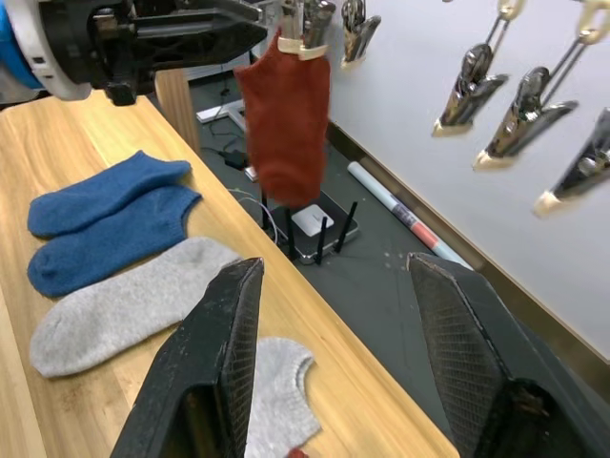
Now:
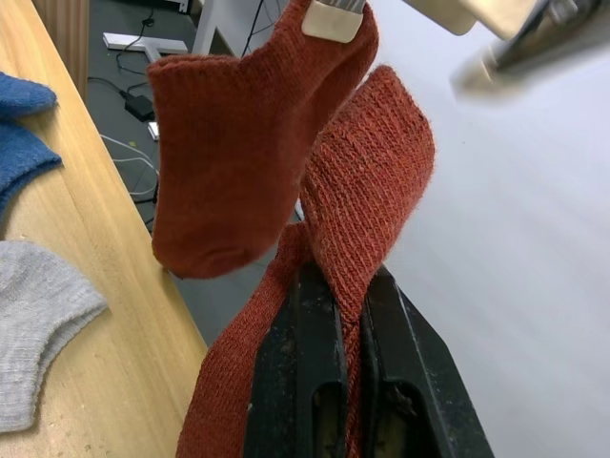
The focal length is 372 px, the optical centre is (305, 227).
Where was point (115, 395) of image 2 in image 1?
hidden
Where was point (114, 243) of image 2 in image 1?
[238, 230]
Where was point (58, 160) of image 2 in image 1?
[200, 196]
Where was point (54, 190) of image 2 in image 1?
[202, 211]
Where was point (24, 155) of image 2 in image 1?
[185, 197]
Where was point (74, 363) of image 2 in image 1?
hidden
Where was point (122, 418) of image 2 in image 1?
[261, 306]
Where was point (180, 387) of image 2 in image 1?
[287, 291]
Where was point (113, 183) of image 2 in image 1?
[230, 200]
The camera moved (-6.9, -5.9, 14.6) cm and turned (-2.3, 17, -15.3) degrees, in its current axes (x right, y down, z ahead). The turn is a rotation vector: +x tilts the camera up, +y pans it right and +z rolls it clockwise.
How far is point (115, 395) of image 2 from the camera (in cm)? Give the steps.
Match in image 1: hidden, so can't triangulate
Depth: about 18.3 cm
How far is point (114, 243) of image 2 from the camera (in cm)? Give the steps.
Match in image 1: (238, 230)
Lens distortion: small
With the camera's turn undone = (238, 230) rotated by (2.3, -17, 15.3) degrees = (119, 179)
Disparity in y = 179 - 243 = -64 px
Pixels from centre = 179 - 227 = -48 px
Depth = (focal length * move down - pixels from centre * move ahead) / disparity = (372 * (-5.9) - (-48) * 14.6) / (-64) = (-2194.8 - (-700.8)) / (-64) = -1494 / (-64) = 23.3 cm
